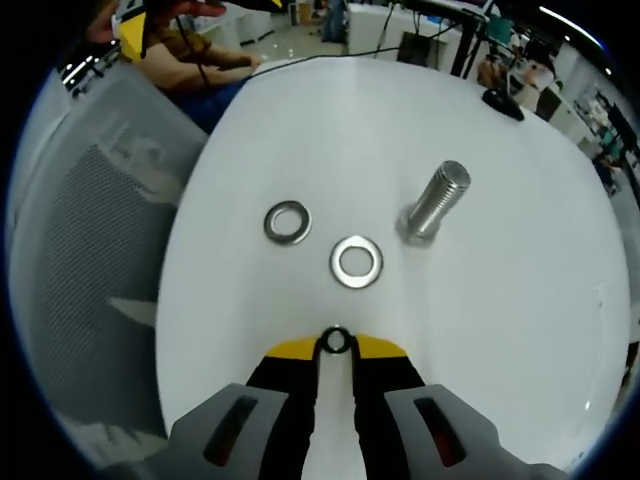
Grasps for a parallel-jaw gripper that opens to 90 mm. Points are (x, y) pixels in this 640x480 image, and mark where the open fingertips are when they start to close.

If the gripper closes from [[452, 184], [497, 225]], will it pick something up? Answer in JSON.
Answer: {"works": false, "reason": "slips"}

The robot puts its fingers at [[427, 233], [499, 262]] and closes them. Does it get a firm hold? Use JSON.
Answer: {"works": false, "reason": "slips"}

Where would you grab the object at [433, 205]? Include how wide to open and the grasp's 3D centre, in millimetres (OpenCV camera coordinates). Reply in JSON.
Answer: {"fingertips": [[406, 185], [459, 228]], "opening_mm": 41, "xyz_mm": [62, -23, 113]}

